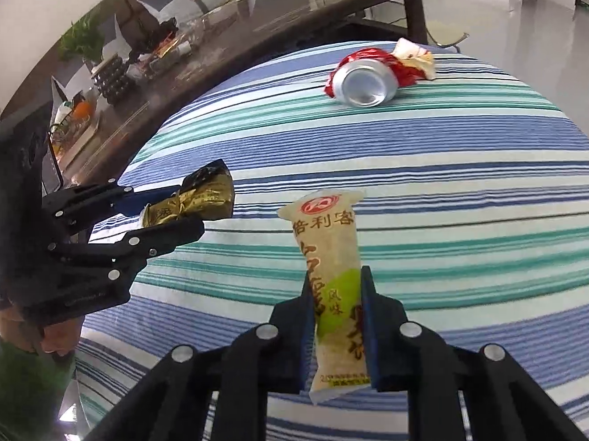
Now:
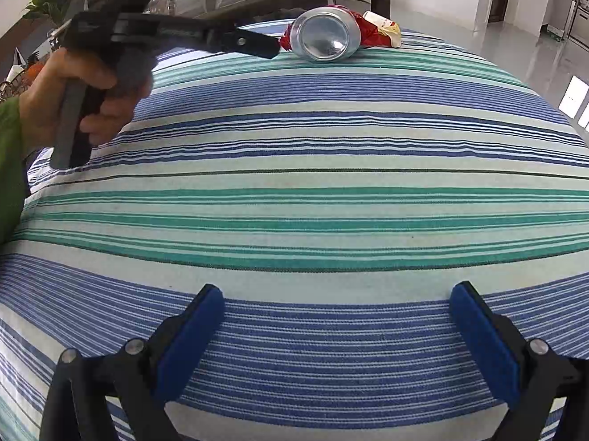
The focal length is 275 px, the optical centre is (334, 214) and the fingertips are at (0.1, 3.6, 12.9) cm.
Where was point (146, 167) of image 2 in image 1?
[228, 222]
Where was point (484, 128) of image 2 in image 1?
[506, 173]
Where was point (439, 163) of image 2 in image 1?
[464, 217]
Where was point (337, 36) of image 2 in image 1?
[375, 88]
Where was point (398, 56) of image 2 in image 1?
[433, 91]
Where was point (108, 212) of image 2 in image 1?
[202, 261]
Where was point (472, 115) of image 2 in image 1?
[496, 159]
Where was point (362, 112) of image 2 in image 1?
[402, 168]
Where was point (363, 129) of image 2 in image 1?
[403, 187]
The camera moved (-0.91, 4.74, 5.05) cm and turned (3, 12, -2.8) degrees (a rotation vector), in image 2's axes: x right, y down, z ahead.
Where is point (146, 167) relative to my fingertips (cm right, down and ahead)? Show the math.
Same point in image 1: (228, 222)
Lens distortion: too large to triangulate
Depth ≈ 16.3 cm
Right of the camera ≈ -13.6 cm
Down from the camera ≈ -3.4 cm
Offset = (right, down, depth) - fingertips = (-13.6, -3.4, 16.3) - (0.1, 3.6, 12.9) = (-13.7, -7.0, 3.4) cm
Would closing now pinch that exact spot? no
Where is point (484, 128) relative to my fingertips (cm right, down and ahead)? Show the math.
Same point in image 1: (506, 173)
Lens distortion: too large to triangulate
Depth ≈ 18.0 cm
Right of the camera ≈ 11.4 cm
Down from the camera ≈ -6.5 cm
Offset = (right, down, depth) - fingertips = (11.4, -6.5, 18.0) - (0.1, 3.6, 12.9) = (11.3, -10.1, 5.1) cm
Would closing now pinch that exact spot? no
